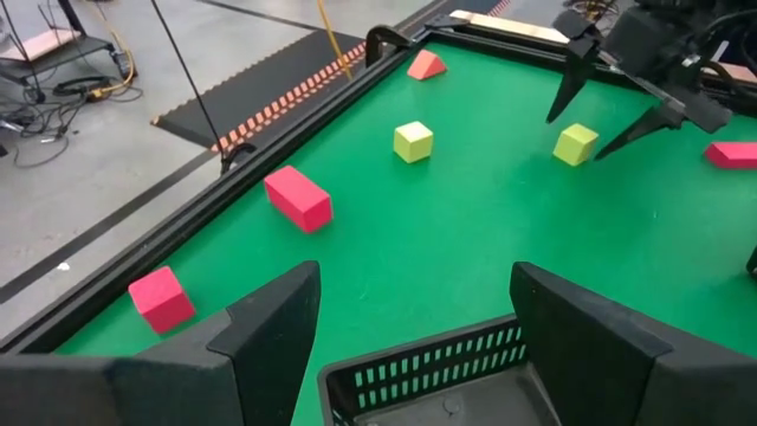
### Before approaching the pink block at (x=159, y=296), how far must I move horizontally and vertically to be lined up? Give it in centimetres. Format: JSON Count right and down as positive.
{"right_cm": -16.8, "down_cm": 8.9}

### how far left-right is the red block at (x=298, y=197) relative to the hand
Give it in centimetres. Format: JSON Count right as positive.
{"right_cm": -8.5}

### From the fingertips, how far forward (along the gripper axis) is the red block at (x=298, y=197)? Give it in centimetres. Format: JSON
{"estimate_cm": 23.0}

### Forward distance along the approach axis, fingertips to the pink block at (x=159, y=296)? Give it in centimetres. Format: JSON
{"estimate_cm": 13.6}

